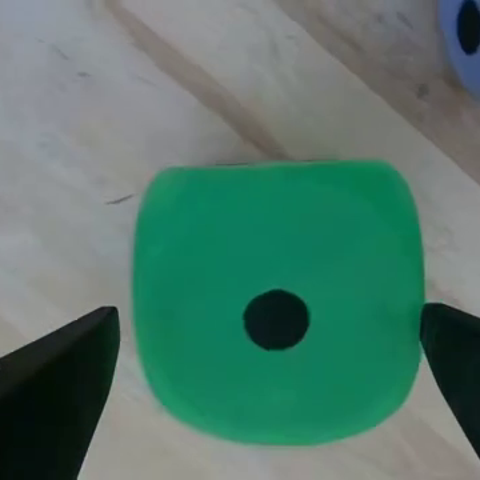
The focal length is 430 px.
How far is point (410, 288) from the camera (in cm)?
11.1
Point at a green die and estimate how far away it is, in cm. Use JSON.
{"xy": [276, 314], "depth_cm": 11.2}
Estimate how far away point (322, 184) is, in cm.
11.1
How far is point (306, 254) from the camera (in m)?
0.111
